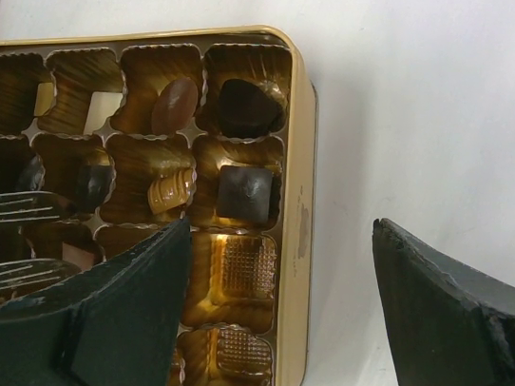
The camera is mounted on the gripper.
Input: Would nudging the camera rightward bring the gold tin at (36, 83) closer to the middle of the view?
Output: No.
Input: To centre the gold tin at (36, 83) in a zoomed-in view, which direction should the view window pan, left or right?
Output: Left.
